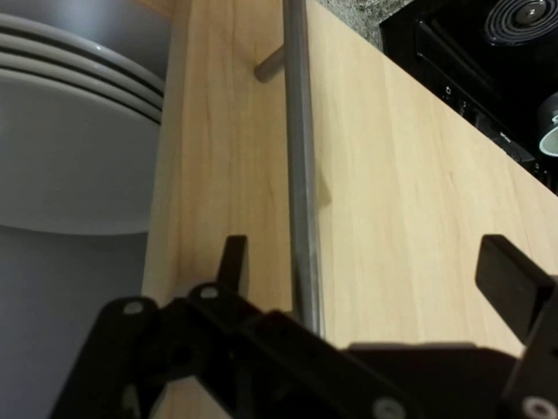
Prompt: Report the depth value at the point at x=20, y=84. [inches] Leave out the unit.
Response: 7.6

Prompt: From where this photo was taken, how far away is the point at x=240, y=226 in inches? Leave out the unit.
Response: 7.2

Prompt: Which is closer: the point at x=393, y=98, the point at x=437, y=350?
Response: point at x=437, y=350

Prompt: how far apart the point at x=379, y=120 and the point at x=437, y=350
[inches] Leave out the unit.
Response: 8.9

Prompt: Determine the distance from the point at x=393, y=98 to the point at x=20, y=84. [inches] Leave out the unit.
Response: 9.5

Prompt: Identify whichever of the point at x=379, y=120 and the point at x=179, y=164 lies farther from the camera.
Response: point at x=379, y=120

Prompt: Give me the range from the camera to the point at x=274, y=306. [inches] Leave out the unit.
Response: 7.2

